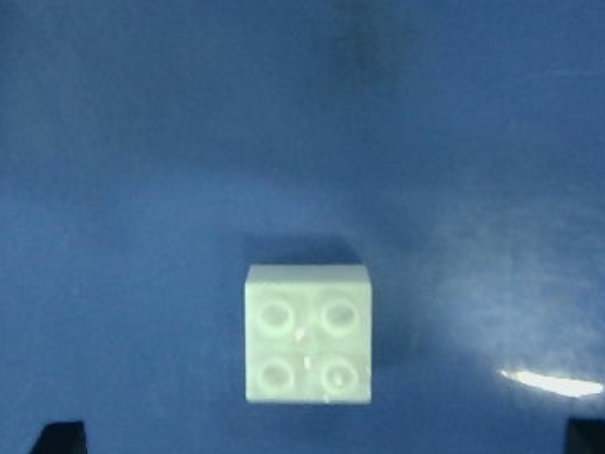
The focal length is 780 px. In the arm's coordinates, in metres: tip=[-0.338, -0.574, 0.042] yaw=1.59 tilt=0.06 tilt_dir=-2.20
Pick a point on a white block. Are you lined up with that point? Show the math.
White block: pixel (306, 311)
Spot straight below the gripper: (326, 371)
Gap right in the picture ≈ -0.004 m
Gap up in the picture ≈ 0.015 m
Picture right, in the arm's axes = (cos(yaw), sin(yaw)) = (cos(1.59), sin(1.59)) = (-0.019, 1.000)
Picture up, in the arm's axes = (-sin(yaw), cos(yaw)) = (-1.000, -0.019)
Move = gap right × picture right + gap up × picture up = -0.004 × (-0.019, 1.000) + 0.015 × (-1.000, -0.019) = (-0.015, -0.004) m
Goal = tip + move = (-0.338, -0.574) + (-0.015, -0.004) = (-0.353, -0.578) m
Length of the move = √((-0.015)² + (-0.004)²) = 0.016 m
Lined up (within 0.02 m)? 0.016 < 0.02, so yes
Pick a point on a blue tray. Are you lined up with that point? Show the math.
Blue tray: pixel (172, 17)
Spot straight below the gripper: (326, 371)
Gap right in the picture ≈ -0.038 m
Gap up in the picture ≈ 0.090 m
Picture right, in the arm's axes = (cos(yaw), sin(yaw)) = (cos(1.59), sin(1.59)) = (-0.019, 1.000)
Picture up, in the arm's axes = (-sin(yaw), cos(yaw)) = (-1.000, -0.019)
Move = gap right × picture right + gap up × picture up = -0.038 × (-0.019, 1.000) + 0.090 × (-1.000, -0.019) = (-0.089, -0.040) m
Goal = tip + move = (-0.338, -0.574) + (-0.089, -0.040) = (-0.427, -0.614) m
Length of the move = √((-0.089)² + (-0.040)²) = 0.098 m
Lined up (within 0.02 m)? 0.098 ≥ 0.02, so no
